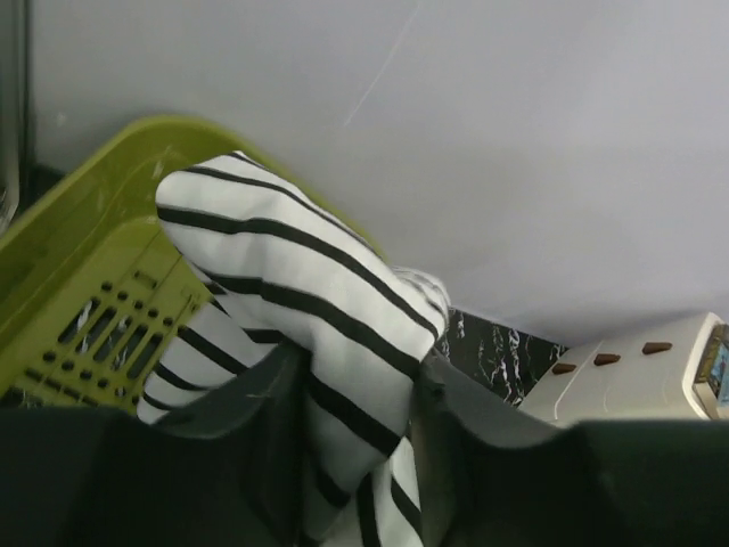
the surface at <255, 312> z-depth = 13 centimetres
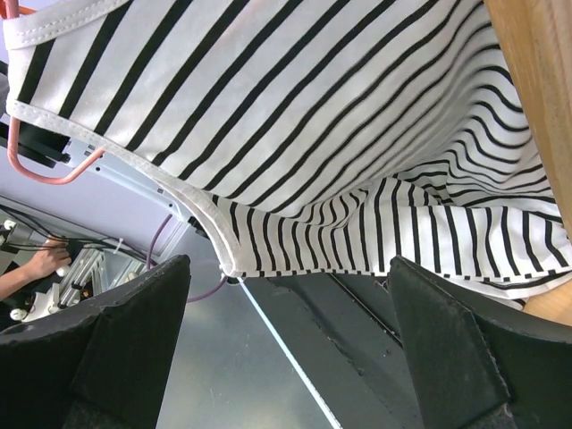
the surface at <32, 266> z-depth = 81 centimetres
